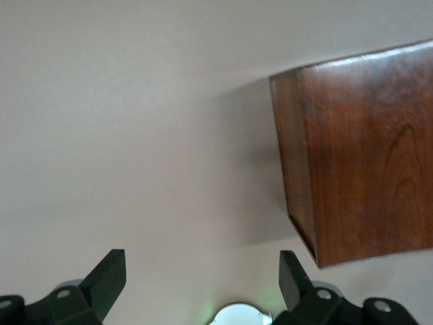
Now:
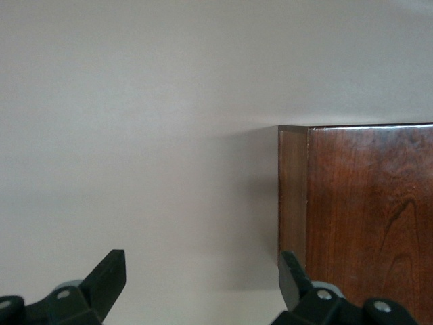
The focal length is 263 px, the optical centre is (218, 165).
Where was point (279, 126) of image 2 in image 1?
[269, 77]
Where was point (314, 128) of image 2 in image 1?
[304, 69]
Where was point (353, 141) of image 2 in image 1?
[345, 75]
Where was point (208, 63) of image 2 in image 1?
[188, 23]
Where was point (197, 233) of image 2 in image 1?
[206, 197]
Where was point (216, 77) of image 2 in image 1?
[199, 36]
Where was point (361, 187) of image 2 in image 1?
[358, 120]
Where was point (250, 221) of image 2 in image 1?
[255, 177]
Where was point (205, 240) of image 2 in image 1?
[214, 202]
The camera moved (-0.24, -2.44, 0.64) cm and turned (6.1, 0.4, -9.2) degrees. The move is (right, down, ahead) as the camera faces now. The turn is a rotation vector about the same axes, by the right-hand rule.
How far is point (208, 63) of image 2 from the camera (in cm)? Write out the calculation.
Same point in image 1: (188, 23)
Lens distortion: small
Corrected for the turn = (188, 23) rotated by (-6.1, -0.4, 9.2) degrees = (207, 54)
Shift in y = 54 − 63 = -9 px, too small to triangulate
Estimated depth ≈ 57.2 cm
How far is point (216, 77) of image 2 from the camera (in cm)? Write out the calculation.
Same point in image 1: (199, 36)
Lens distortion: small
Corrected for the turn = (199, 36) rotated by (-6.1, -0.4, 9.2) degrees = (216, 68)
Shift in y = 68 − 77 = -9 px, too small to triangulate
Estimated depth ≈ 57.7 cm
